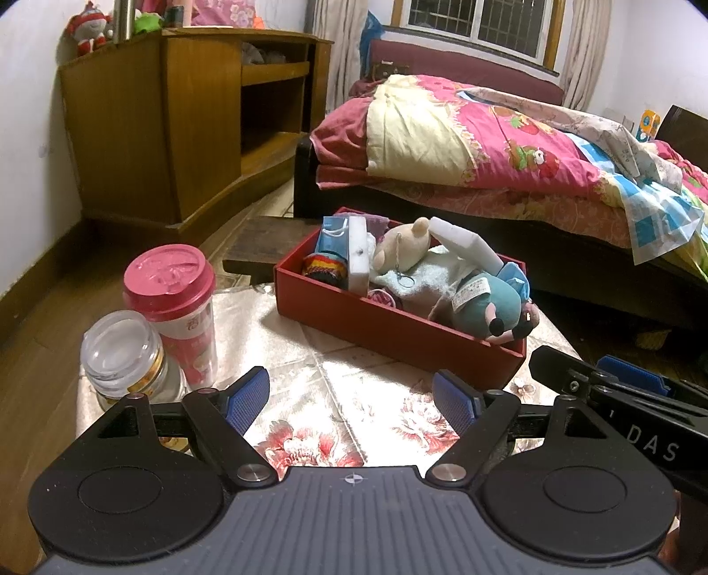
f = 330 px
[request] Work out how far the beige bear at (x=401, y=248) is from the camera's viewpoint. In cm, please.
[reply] The distance between the lens and the beige bear at (x=401, y=248) is 37.7 cm.
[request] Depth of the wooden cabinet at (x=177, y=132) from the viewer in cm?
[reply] The camera depth at the wooden cabinet at (x=177, y=132) is 63.1 cm.
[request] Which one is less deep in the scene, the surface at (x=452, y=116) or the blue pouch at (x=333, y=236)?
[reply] Of the surface at (x=452, y=116) and the blue pouch at (x=333, y=236), nearest the camera position is the blue pouch at (x=333, y=236).
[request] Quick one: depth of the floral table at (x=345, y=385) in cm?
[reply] Looking through the camera, the floral table at (x=345, y=385) is about 33.6 cm away.
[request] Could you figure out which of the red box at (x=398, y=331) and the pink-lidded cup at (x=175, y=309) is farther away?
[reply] Given the red box at (x=398, y=331) and the pink-lidded cup at (x=175, y=309), the farther one from the lens is the red box.
